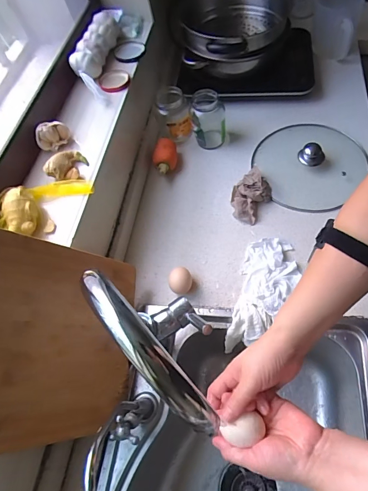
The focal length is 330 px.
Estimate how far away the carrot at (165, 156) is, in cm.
76.7
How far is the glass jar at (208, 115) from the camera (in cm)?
78.4
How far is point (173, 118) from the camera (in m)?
0.758
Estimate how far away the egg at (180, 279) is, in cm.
62.0
